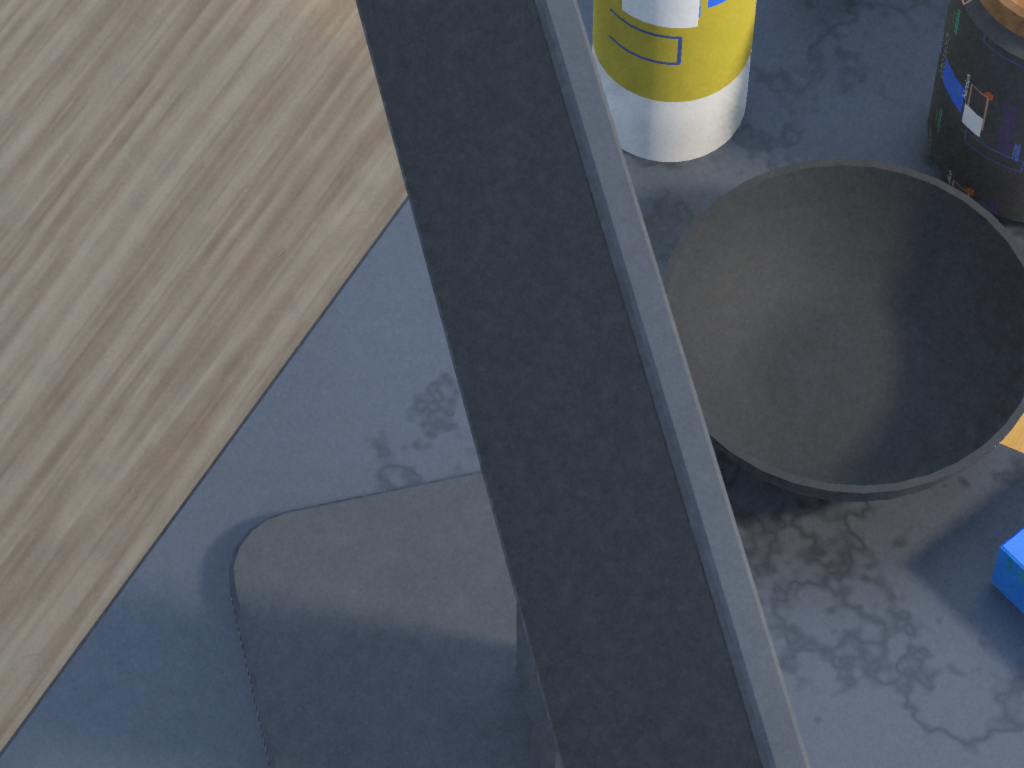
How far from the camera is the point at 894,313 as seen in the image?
1.370 metres

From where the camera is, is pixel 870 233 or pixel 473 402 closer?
pixel 473 402

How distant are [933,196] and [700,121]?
0.314ft

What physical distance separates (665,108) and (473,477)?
0.530 ft

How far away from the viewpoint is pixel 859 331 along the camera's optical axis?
136.7 centimetres

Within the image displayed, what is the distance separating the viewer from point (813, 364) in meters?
1.360

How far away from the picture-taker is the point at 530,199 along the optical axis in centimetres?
93.5

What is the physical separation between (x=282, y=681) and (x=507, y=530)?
18.0 centimetres

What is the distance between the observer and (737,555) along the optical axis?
779mm

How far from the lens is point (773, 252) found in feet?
4.490

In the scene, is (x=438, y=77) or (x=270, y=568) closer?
(x=438, y=77)

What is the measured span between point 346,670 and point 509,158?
0.372 metres

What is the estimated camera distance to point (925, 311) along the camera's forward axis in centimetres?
136.7

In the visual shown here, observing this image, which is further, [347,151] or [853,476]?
[347,151]

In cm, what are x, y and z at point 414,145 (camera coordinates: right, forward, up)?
(-3.1, 117.6, 7.6)

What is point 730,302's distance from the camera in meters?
1.362

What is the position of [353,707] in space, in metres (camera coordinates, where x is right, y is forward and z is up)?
(-0.055, 1.283, -0.112)
